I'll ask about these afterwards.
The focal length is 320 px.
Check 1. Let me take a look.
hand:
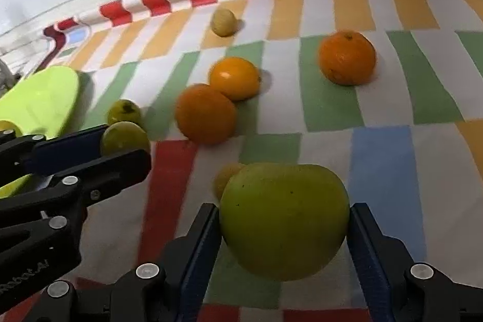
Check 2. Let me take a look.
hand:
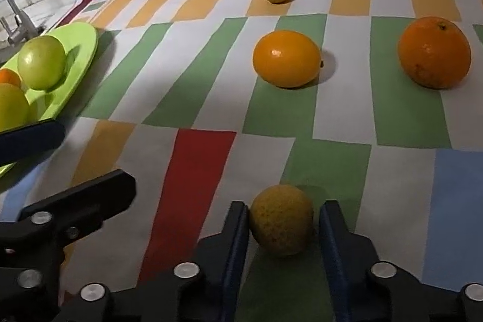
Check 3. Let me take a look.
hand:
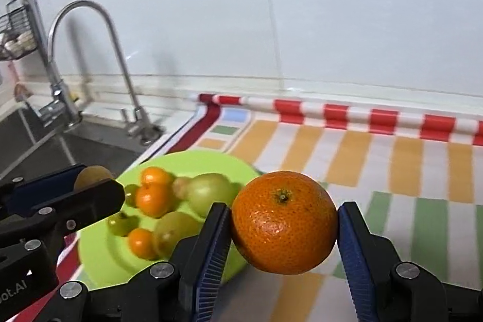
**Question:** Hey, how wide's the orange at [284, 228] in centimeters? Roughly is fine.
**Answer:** 4

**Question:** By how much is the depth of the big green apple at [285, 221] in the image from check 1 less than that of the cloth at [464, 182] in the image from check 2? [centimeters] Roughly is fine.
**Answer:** 3

